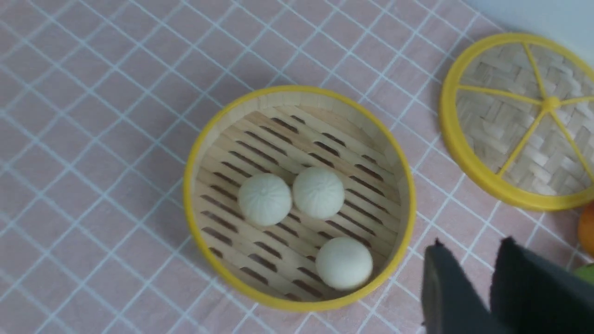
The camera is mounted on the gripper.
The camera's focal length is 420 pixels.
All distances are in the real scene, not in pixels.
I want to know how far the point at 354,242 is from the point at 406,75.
About 23.0 centimeters
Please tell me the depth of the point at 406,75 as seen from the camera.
About 50.8 centimeters
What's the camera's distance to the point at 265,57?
About 49.8 centimeters
